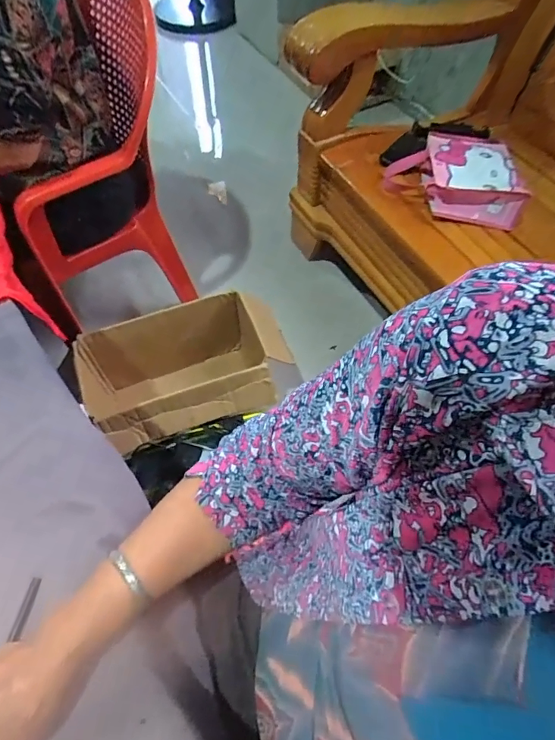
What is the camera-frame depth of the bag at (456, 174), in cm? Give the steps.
Edges: (385, 167), (530, 195)
Real size parallel to the image plane: about 32.1 cm
Apparent size = sqrt((530 - 385)^2 + (195 - 167)^2) = 148 px
Focal length: about 450 px
Distance from the camera = focal length * real size / apparent size = 450 * 32.1 / 148 = 97.6 cm
